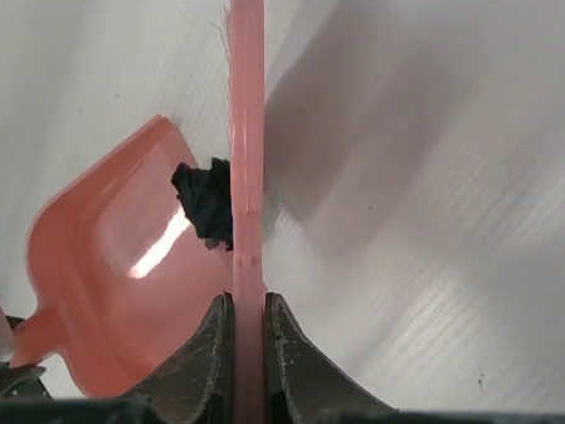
distance between the dustpan at (116,286) and the pink brush at (246,122): 21.1 centimeters
distance between the surface at (468,228) and the surface at (451,257): 1.4 centimeters
distance between the surface at (478,33) and the surface at (457,86): 2.1 centimeters
distance between the surface at (132,307) and the surface at (365,186): 17.0 centimeters
the dustpan at (116,286) z-depth: 31.2 centimeters
